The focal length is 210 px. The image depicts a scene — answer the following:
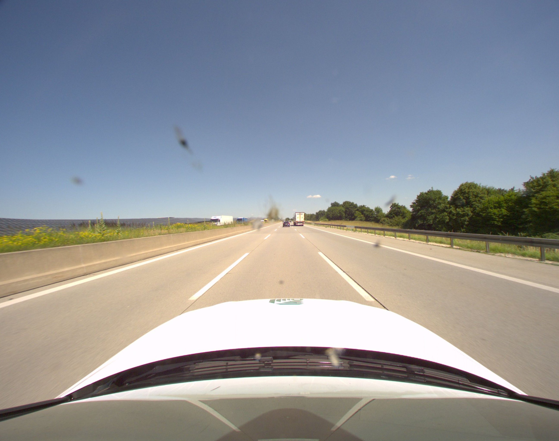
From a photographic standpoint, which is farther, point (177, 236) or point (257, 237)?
point (257, 237)

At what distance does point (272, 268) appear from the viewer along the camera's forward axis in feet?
22.1

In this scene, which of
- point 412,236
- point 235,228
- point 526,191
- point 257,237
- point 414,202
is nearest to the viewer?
point 412,236

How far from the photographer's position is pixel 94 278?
5.94 m

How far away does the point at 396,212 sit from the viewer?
72.2 metres

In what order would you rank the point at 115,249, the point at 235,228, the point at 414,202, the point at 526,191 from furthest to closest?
the point at 414,202, the point at 526,191, the point at 235,228, the point at 115,249

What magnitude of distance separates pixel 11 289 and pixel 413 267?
407 inches

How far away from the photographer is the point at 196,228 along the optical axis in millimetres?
16505

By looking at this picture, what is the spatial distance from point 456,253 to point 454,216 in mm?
46759

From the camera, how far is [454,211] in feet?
148

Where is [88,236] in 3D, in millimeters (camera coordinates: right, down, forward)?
(-6628, 589, 7130)

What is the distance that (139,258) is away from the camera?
8.64m

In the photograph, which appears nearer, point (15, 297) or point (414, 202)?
point (15, 297)

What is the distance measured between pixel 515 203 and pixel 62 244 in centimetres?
5695

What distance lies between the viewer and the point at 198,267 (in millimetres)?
7066

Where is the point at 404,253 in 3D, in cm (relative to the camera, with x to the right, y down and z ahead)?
(538, 152, 931)

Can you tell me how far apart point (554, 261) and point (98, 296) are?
537 inches

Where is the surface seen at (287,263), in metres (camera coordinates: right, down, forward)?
(0.13, 1.59, 7.57)

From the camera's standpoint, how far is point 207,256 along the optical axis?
31.2 ft

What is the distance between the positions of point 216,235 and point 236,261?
1118cm

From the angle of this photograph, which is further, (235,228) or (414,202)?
(414,202)

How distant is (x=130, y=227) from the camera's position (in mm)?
9440

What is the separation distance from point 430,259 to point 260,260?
640 cm
